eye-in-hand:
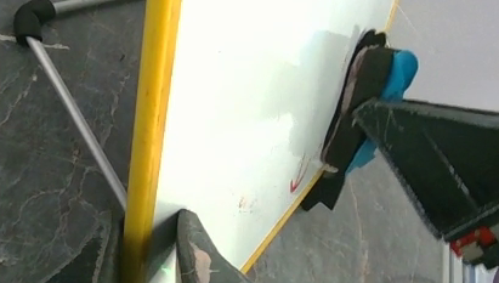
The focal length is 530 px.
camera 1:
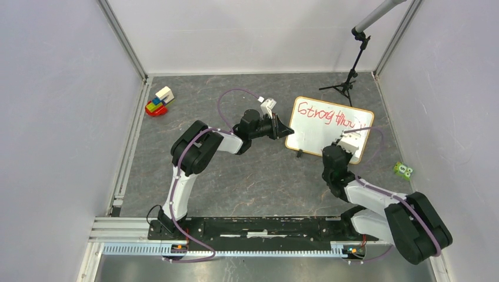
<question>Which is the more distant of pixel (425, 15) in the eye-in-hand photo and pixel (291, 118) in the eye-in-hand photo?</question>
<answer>Pixel (425, 15) in the eye-in-hand photo</answer>
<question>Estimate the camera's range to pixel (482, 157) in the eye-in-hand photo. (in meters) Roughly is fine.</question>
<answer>~0.27 meters</answer>
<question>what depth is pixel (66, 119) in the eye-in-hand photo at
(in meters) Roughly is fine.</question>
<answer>~0.21 meters</answer>
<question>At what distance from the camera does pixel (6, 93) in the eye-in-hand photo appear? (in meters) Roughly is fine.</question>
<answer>~0.19 meters</answer>
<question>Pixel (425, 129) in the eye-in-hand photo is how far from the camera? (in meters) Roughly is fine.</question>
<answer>~0.28 meters</answer>
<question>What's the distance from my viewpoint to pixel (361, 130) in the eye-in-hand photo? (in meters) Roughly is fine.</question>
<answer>~0.30 meters</answer>
